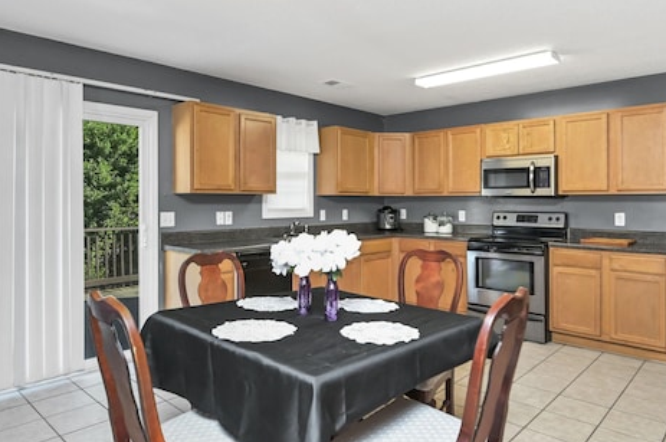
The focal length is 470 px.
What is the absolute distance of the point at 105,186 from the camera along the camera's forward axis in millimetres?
4663

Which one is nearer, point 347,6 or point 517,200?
point 347,6

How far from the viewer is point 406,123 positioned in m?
6.20

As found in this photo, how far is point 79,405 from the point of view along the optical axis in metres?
3.11

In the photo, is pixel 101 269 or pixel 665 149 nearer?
pixel 665 149

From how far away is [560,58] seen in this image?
3.75 m

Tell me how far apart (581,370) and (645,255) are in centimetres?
110

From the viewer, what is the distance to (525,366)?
3810mm

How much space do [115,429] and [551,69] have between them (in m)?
4.15

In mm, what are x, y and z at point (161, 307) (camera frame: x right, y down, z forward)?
(-1455, 731, 4048)

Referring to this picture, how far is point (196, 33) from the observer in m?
3.28

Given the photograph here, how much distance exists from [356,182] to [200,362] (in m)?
3.92

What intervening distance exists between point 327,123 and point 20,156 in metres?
3.22

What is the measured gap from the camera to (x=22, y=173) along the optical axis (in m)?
3.23

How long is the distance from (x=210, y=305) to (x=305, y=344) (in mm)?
860

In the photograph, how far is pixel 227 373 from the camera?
1.72 metres

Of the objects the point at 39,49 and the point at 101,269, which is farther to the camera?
the point at 101,269

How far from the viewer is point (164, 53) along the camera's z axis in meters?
3.72

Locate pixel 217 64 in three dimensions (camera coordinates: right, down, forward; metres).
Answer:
(-0.98, -1.33, 4.00)

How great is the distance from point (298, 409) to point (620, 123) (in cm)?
413

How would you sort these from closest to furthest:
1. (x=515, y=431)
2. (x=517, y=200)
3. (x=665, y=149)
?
(x=515, y=431)
(x=665, y=149)
(x=517, y=200)

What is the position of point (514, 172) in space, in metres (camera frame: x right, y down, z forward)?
(1.89, -0.51, 4.91)

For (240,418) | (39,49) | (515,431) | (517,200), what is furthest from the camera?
(517,200)
